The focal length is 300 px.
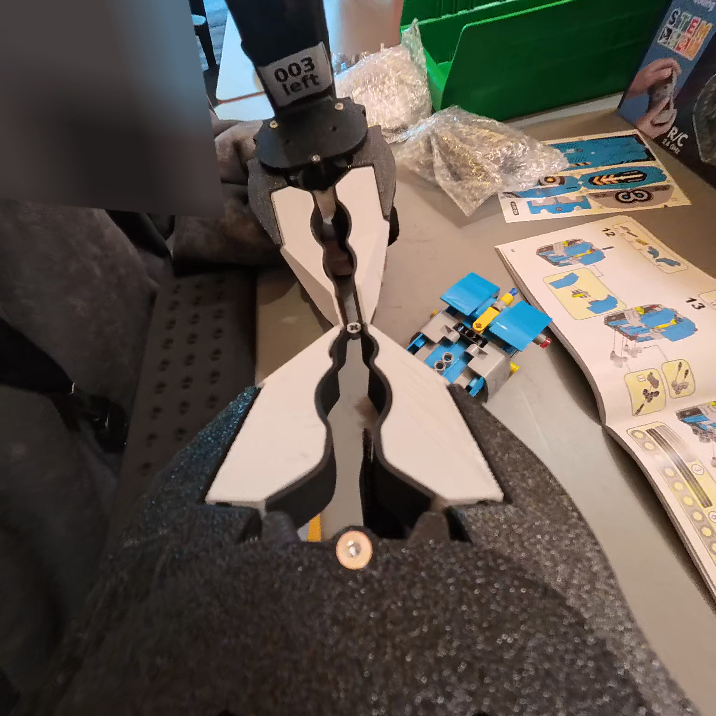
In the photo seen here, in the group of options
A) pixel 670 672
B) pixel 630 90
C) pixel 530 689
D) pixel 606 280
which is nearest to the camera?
pixel 530 689

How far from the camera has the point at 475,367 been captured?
0.192 meters

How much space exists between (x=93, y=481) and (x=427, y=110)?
503mm

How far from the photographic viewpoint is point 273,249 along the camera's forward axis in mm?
296

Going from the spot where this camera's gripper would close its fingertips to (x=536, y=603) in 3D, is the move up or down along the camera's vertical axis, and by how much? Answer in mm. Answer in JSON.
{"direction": "down", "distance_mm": 52}

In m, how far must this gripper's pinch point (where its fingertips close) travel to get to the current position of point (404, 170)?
0.308

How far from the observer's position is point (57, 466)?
0.592ft

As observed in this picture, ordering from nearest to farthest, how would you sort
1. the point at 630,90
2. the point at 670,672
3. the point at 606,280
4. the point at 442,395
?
the point at 442,395 < the point at 670,672 < the point at 606,280 < the point at 630,90

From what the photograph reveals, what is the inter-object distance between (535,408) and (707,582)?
0.119 meters

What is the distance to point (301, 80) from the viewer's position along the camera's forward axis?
18.1 cm

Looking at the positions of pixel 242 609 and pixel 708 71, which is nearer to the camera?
pixel 242 609

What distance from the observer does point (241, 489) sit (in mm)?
65

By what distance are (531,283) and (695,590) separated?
0.720ft

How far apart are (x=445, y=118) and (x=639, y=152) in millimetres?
215

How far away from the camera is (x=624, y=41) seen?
33.2cm

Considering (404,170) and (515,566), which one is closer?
(515,566)

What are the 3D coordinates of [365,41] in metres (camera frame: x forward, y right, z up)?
(0.548, 0.014, 0.578)

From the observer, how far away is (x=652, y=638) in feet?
0.527

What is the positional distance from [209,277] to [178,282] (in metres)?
0.032

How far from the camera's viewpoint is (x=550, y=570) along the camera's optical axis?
0.172 ft

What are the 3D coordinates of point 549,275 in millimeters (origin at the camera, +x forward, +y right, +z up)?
(265, 169, 73)

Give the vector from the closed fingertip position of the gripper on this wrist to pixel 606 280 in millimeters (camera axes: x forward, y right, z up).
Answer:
(100, 209, 50)

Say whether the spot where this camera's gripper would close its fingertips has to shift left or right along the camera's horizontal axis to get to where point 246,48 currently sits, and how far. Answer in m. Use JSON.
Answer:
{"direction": "left", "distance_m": 0.057}

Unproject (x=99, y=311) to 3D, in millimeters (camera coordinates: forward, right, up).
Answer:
(214, -184, 33)

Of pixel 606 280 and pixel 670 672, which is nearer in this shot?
pixel 670 672

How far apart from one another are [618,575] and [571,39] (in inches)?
19.44

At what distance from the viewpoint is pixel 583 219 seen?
0.298m
